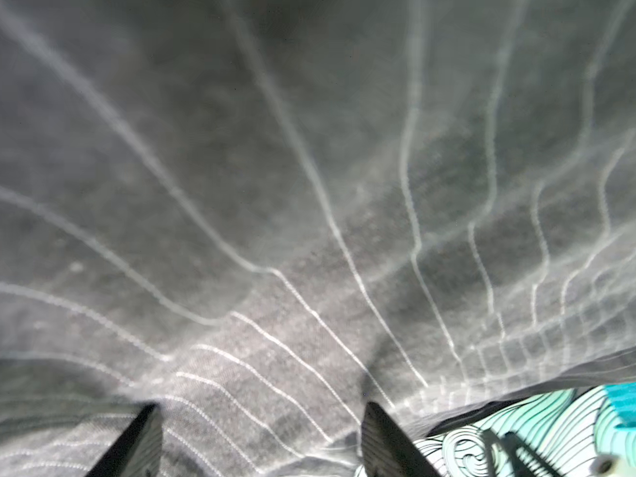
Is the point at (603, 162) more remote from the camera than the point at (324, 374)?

No

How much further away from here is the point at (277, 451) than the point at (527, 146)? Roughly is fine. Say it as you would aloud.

Seven centimetres

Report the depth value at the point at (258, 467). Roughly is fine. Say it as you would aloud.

Thirteen centimetres

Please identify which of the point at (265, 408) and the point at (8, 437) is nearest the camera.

The point at (8, 437)

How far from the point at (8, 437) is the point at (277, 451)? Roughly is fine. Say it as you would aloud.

Nine centimetres

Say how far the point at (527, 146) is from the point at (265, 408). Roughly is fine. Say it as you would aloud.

Ten centimetres

